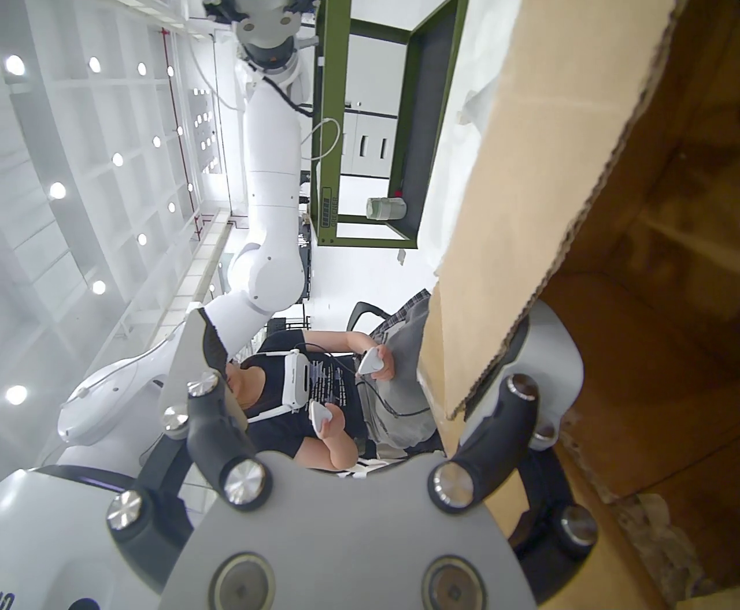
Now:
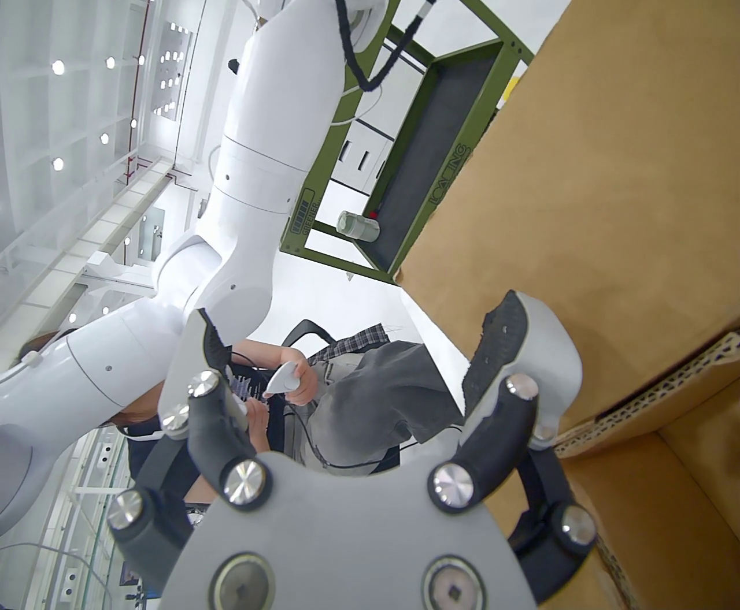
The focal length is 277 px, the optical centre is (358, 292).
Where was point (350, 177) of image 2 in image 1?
[373, 168]
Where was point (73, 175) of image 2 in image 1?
[156, 245]
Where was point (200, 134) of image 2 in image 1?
[244, 178]
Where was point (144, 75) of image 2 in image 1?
[186, 143]
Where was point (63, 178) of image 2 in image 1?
[149, 249]
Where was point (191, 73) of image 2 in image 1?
[222, 127]
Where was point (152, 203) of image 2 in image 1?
[223, 249]
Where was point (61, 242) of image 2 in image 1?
[163, 301]
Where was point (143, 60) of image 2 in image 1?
[181, 130]
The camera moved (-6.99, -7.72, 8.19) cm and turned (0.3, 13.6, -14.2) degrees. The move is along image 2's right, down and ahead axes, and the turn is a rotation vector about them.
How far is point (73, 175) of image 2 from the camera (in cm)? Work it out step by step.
Same point in image 1: (156, 245)
Lens distortion: too large to triangulate
Depth by eye ≈ 432.4 cm
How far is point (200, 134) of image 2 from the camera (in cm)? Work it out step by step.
Same point in image 1: (244, 178)
Lens distortion: small
Without the rotation = (244, 178) rotated by (-0.3, -13.6, 14.2) degrees = (196, 129)
Disparity in y = 129 - 134 = -5 px, too small to triangulate
Depth by eye ≈ 554.4 cm
